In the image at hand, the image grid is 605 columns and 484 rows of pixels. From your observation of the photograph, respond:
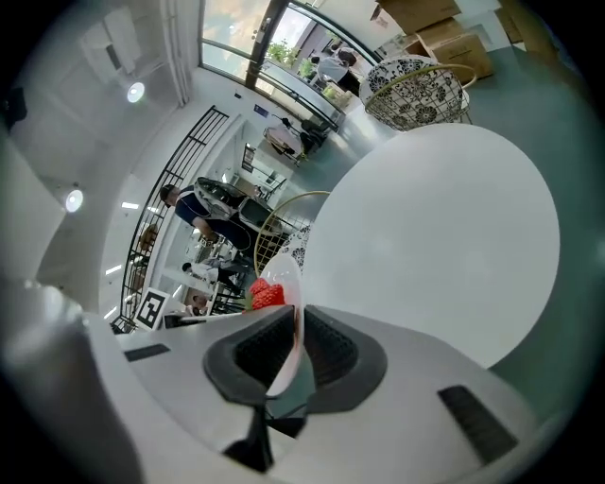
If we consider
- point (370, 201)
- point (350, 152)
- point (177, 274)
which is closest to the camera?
point (370, 201)

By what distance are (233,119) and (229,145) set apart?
82.4cm

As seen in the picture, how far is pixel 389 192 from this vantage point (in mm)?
247

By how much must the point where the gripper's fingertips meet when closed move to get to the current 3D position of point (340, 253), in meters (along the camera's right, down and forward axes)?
(0.090, -0.020, 0.186)

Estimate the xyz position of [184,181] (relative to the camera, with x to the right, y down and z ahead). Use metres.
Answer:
(-3.197, -1.548, 3.146)

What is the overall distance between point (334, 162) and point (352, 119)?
1.20 meters

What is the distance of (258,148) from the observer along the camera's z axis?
4.14 metres

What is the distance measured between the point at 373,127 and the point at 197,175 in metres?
4.33

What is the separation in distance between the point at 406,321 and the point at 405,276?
2.33 inches

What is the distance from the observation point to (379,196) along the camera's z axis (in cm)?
26.6

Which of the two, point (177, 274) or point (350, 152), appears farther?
point (177, 274)

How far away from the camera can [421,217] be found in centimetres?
17.6

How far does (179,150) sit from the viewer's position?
3.00 metres

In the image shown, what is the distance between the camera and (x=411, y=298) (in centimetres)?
14.5

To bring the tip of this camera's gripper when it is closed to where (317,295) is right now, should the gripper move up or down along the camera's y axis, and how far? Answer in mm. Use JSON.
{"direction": "down", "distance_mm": 69}

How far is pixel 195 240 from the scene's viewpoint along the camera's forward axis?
367.7 cm

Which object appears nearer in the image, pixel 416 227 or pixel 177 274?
pixel 416 227

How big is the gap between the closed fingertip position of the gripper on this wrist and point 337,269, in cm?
19.1

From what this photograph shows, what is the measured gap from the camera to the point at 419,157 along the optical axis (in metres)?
0.21

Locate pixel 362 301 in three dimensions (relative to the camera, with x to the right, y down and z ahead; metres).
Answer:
(0.095, 0.098, 0.203)

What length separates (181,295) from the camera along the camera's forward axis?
3.48 metres

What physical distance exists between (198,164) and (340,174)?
3.83 metres

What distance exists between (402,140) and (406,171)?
0.373ft

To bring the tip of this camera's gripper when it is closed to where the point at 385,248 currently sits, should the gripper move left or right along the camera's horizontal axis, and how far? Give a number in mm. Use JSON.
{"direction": "right", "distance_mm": 142}

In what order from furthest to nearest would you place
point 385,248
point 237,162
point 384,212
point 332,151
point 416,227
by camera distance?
point 237,162 > point 332,151 > point 384,212 > point 385,248 > point 416,227

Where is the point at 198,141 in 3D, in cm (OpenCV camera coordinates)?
(-303.2, -285.2, 318.5)

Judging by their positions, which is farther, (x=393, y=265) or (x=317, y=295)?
(x=317, y=295)
